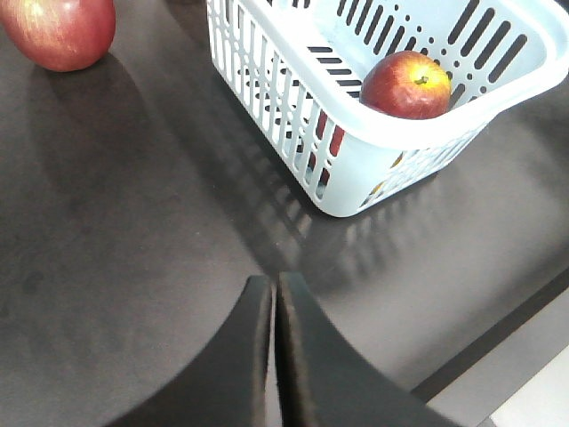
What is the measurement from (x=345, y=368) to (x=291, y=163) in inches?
11.81

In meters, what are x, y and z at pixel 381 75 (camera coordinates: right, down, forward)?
(0.089, -0.099, 0.364)

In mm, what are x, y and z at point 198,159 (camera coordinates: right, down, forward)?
(-65, -32, 384)

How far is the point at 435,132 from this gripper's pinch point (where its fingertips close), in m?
0.163

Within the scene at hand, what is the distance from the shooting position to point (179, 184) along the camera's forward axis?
367 mm

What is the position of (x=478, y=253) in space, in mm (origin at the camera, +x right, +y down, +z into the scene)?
(170, 47, 369)

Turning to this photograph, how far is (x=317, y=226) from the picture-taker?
14.34 inches

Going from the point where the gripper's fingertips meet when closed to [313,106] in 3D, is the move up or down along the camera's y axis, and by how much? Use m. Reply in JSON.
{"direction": "up", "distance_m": 0.089}

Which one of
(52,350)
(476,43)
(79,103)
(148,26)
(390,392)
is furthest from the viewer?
(148,26)

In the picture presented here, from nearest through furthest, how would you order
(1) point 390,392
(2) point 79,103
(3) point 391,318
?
(1) point 390,392 → (3) point 391,318 → (2) point 79,103

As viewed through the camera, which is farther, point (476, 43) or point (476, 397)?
point (476, 43)

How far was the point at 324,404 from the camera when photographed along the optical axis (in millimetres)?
63

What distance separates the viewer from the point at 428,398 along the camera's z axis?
283mm

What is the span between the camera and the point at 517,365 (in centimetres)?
26.2

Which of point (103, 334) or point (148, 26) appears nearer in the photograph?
point (103, 334)

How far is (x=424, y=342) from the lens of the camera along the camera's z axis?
1.055ft

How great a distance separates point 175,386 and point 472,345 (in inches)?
12.24

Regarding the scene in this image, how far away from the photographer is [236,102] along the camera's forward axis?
1.402 ft

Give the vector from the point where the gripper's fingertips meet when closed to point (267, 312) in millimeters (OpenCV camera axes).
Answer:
(-2, -5, -25)

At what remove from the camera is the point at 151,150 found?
38.3 centimetres

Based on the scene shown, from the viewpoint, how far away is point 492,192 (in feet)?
1.334

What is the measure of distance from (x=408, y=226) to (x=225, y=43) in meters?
0.221

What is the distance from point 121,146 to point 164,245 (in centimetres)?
10.5

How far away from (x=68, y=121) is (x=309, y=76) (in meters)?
0.241

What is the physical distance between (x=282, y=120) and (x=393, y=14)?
0.169 m

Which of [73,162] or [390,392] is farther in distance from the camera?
[73,162]

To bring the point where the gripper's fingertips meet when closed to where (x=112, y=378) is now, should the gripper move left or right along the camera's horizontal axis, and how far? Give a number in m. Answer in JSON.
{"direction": "left", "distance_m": 0.101}
